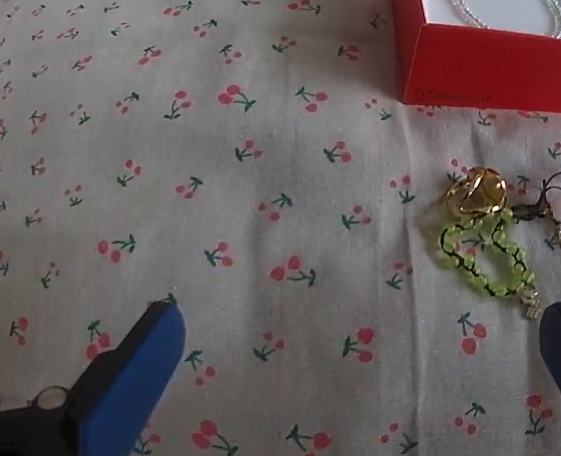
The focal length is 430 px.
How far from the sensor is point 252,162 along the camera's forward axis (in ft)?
0.62

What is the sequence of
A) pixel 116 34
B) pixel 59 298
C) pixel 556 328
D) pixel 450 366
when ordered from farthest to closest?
pixel 116 34, pixel 59 298, pixel 450 366, pixel 556 328

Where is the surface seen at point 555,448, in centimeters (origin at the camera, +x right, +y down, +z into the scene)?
(10.4, 9.3, 12.9)

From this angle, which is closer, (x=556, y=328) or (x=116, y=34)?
(x=556, y=328)

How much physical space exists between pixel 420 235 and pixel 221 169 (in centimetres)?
9.2

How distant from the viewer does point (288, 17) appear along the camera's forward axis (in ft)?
0.72

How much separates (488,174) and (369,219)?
0.06m

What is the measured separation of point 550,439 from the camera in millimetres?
131

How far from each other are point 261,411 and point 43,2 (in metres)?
0.31

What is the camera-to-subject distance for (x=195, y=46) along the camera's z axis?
0.22m

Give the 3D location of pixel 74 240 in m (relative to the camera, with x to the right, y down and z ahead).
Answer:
(-0.097, 0.008, 0.185)

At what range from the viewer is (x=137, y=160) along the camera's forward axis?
19.5 centimetres

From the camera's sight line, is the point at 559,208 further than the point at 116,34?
No

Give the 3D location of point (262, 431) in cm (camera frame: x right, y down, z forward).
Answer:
(-0.9, 7.7, 14.9)

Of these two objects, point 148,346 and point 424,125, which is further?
point 424,125

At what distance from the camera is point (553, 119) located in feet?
0.62

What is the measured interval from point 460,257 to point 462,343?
3.7 cm

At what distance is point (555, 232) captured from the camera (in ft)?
0.55

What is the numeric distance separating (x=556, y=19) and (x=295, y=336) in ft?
0.69

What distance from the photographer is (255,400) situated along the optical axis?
0.15m

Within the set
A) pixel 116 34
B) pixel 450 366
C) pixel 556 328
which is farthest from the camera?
pixel 116 34

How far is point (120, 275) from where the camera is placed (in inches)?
6.99

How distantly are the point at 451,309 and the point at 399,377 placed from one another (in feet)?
0.12
